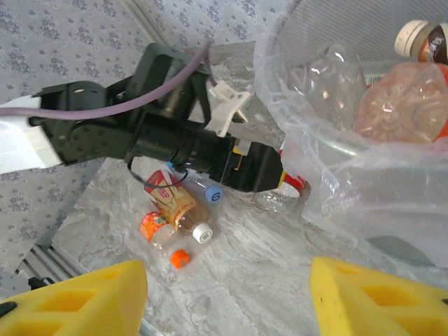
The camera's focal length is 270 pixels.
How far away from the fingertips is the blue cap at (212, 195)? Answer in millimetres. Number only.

398

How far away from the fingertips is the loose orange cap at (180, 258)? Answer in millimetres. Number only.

403

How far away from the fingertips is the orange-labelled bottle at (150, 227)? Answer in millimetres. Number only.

433

